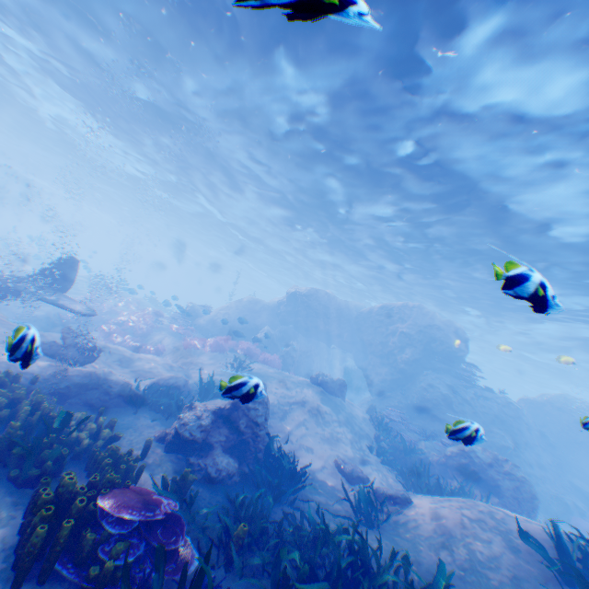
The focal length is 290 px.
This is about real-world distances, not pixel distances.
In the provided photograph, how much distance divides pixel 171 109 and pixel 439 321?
69.1ft

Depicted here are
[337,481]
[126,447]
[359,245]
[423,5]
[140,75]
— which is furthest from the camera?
[359,245]

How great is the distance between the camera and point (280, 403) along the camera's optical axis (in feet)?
41.1

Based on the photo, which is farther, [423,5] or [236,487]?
[423,5]

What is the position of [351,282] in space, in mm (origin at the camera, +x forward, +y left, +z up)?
(32750, -6294, 1382)

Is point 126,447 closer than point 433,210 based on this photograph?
Yes

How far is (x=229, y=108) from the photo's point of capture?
1387 centimetres

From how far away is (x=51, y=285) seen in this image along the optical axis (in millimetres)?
11562

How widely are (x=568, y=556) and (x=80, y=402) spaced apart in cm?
1098

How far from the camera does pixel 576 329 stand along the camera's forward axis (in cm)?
2183

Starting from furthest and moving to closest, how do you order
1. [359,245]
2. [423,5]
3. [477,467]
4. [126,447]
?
1. [359,245]
2. [477,467]
3. [423,5]
4. [126,447]

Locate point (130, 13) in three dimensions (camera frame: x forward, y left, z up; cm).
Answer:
(1108, 618, 1058)

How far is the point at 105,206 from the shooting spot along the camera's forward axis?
1786 inches

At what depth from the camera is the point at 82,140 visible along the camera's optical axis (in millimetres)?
24344

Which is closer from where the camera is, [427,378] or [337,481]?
[337,481]

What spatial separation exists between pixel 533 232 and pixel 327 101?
11212mm

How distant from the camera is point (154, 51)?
12.4 metres

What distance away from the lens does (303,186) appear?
58.5 ft

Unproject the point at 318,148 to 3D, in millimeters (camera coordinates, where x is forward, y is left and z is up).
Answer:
(14117, -1169, 6992)

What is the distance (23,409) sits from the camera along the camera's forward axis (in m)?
5.45

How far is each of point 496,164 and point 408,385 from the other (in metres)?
13.9

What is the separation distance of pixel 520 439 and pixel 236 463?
1939cm

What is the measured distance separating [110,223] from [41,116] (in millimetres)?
38668
